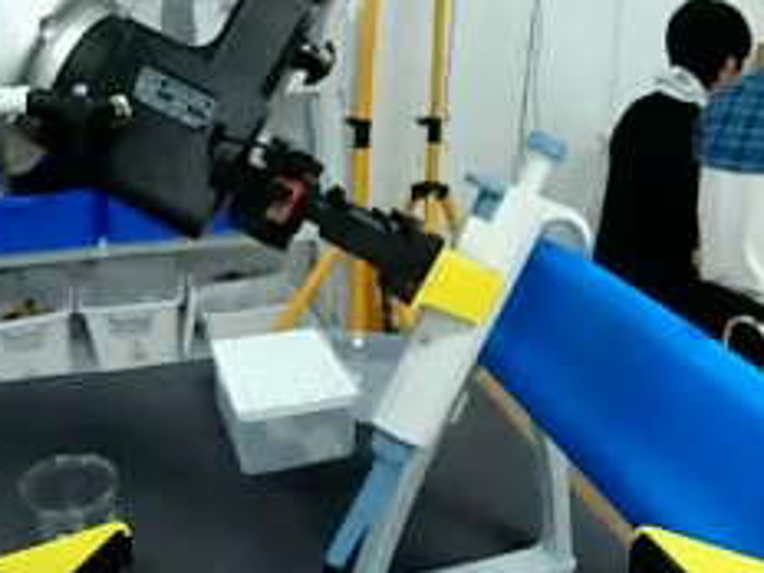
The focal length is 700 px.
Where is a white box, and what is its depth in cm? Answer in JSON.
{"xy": [288, 393], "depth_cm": 56.5}
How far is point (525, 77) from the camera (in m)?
2.55
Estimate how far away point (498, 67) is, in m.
2.50
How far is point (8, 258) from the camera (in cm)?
164.6
